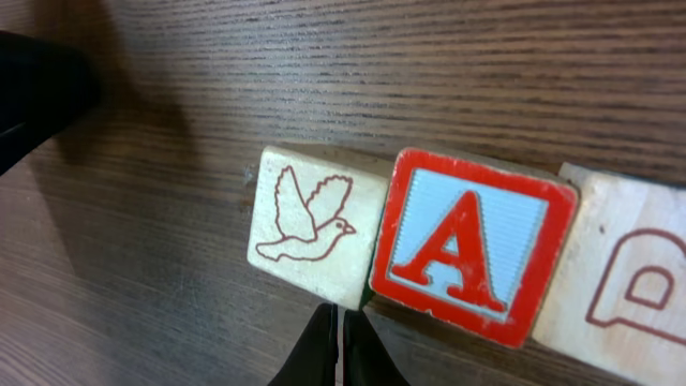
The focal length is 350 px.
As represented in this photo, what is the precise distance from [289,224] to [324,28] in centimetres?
5.9

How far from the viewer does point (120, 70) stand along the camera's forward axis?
13.9 cm

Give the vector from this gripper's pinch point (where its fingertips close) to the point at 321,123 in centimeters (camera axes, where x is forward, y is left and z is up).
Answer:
(0.9, 0.5, 5.5)

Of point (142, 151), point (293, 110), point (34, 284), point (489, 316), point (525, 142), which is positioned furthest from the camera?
point (34, 284)

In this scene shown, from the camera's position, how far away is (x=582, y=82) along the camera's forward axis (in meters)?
0.075

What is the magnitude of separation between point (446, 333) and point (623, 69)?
2.96 inches

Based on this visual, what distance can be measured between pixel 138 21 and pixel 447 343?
15.5 centimetres

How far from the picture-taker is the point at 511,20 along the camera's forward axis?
80 millimetres

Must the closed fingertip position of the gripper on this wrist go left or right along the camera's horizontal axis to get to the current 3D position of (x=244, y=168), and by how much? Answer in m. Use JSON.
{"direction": "left", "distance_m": 0.032}

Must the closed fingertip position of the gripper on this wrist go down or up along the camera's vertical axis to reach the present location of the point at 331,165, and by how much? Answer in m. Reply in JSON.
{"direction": "up", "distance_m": 0.040}

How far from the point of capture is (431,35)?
8.7 cm

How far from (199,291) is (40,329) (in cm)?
13.7

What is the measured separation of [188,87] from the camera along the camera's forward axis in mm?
125

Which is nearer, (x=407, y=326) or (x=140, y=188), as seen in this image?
(x=407, y=326)

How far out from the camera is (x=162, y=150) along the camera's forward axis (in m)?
0.135

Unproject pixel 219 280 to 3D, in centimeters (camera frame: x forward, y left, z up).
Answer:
(13.1, 4.5, -3.3)

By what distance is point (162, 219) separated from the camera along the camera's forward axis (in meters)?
0.140

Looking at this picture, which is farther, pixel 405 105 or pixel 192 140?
pixel 192 140

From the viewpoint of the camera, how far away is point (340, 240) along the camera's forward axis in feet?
0.237

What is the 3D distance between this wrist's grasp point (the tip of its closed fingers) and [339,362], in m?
0.025

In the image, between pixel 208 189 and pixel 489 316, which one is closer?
pixel 489 316

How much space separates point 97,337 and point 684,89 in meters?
0.236

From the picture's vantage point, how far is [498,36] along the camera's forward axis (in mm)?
81

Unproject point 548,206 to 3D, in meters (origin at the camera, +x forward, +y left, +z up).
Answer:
(0.054, -0.032, -0.002)

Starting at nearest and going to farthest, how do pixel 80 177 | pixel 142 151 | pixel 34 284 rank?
pixel 142 151, pixel 80 177, pixel 34 284

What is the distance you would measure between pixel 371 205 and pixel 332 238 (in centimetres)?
1.2

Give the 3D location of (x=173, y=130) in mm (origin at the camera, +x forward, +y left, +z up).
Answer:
(131, 63, 23)
